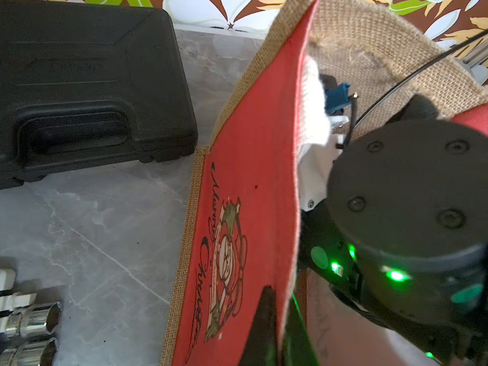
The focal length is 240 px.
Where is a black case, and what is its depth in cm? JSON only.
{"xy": [65, 89], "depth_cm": 24.1}
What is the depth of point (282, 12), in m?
0.117
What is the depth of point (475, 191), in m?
0.074
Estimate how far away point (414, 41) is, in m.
0.143
